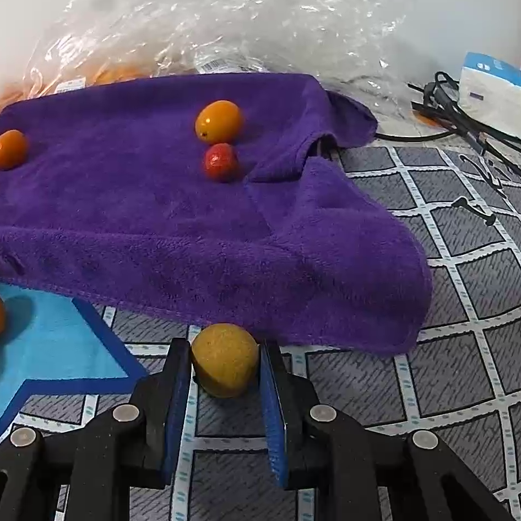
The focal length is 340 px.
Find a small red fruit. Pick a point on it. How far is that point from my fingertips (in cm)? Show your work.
Where the fingertips would meet: pixel (227, 356), depth ≈ 12.9 cm
Small red fruit: pixel (222, 164), depth ≈ 19.2 cm
Ahead = object depth − fingertip depth = 19.2 − 12.9 = 6.3 cm
Right of the fingertips ≈ -0.2 cm
Down from the fingertips ≈ -9.3 cm
Straight-line distance = √(ahead² + right² + down²) = √(6.3² + (-0.2)² + (-9.3)²) = 11.2 cm
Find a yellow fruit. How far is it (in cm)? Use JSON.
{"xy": [224, 351], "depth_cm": 10.6}
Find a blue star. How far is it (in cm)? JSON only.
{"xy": [57, 346], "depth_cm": 14.5}
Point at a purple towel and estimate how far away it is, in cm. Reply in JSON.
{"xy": [112, 212], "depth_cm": 19.7}
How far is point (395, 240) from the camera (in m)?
0.116
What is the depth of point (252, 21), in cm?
28.8
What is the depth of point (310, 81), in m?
0.234
